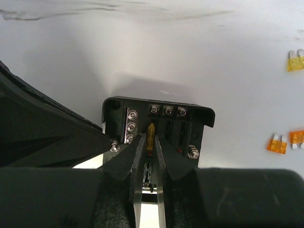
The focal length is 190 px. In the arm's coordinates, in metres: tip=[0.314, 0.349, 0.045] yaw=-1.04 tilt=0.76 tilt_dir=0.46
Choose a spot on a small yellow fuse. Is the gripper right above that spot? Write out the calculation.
Small yellow fuse: at (151, 132)
Spot straight below the gripper: (146, 137)
Gap right in the picture ≈ 0.004 m
Gap up in the picture ≈ 0.003 m
Picture right, in the arm's axes = (cos(yaw), sin(yaw)) = (cos(-1.04), sin(-1.04)) = (0.506, -0.862)
Picture up, in the arm's axes = (-sin(yaw), cos(yaw)) = (0.862, 0.506)
Move = gap right × picture right + gap up × picture up = 0.004 × (0.506, -0.862) + 0.003 × (0.862, 0.506) = (0.005, -0.002) m
New position = tip + move = (0.314, 0.349) + (0.005, -0.002) = (0.319, 0.347) m
Distance to move = √(0.005² + (-0.002)²) = 0.005 m
Lined up (within 0.02 m)? 0.005 < 0.02, so yes
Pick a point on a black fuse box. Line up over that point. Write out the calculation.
Black fuse box: at (156, 121)
Spot straight below the gripper: (146, 137)
Gap right in the picture ≈ 0.008 m
Gap up in the picture ≈ 0.012 m
Picture right, in the arm's axes = (cos(yaw), sin(yaw)) = (cos(-1.04), sin(-1.04)) = (0.506, -0.862)
Picture up, in the arm's axes = (-sin(yaw), cos(yaw)) = (0.862, 0.506)
Move = gap right × picture right + gap up × picture up = 0.008 × (0.506, -0.862) + 0.012 × (0.862, 0.506) = (0.014, -0.001) m
New position = tip + move = (0.314, 0.349) + (0.014, -0.001) = (0.328, 0.348) m
Distance to move = √(0.014² + (-0.001)²) = 0.014 m
Lined up already (within 0.02 m)? 0.014 < 0.02, so yes
